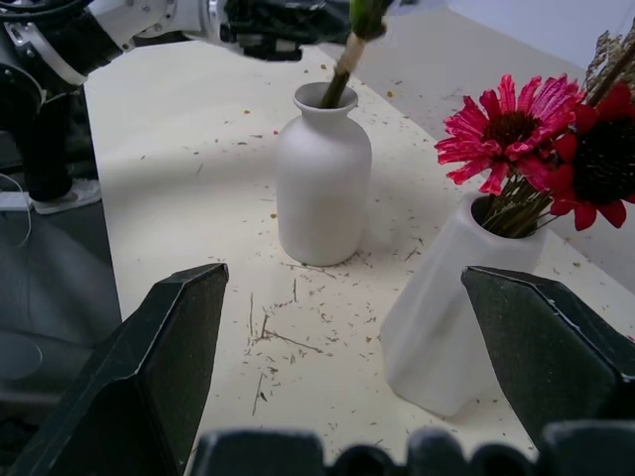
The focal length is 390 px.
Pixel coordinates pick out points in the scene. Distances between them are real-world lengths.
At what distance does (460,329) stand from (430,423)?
3.49 inches

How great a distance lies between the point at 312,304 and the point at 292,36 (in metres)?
0.20

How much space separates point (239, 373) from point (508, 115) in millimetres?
219

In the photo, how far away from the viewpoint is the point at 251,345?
280 millimetres

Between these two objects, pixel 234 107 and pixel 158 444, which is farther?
pixel 234 107

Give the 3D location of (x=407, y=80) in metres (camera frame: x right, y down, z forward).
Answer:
(0.147, -0.242, 0.608)

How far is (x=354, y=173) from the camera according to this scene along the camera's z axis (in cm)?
27.5

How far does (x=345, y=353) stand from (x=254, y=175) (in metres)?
0.22

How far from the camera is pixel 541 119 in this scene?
0.14 meters

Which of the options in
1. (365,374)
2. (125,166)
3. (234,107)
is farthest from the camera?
(234,107)

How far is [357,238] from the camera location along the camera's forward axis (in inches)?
13.04

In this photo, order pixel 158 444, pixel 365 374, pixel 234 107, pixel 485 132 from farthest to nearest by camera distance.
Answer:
1. pixel 234 107
2. pixel 365 374
3. pixel 485 132
4. pixel 158 444

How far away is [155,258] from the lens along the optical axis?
1.096ft

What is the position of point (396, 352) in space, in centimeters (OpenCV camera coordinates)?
(5.1, 7.1, 23.9)

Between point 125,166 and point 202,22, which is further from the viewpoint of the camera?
point 125,166

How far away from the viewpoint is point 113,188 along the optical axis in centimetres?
39.8

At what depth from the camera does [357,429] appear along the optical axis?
24.2 cm

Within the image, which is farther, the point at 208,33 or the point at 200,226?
the point at 200,226

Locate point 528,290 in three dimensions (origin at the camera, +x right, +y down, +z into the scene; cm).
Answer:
(4.3, 1.1, 7.8)

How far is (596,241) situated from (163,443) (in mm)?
428

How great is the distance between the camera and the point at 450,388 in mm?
225

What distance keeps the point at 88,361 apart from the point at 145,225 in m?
0.32

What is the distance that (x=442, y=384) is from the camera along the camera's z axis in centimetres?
22.5
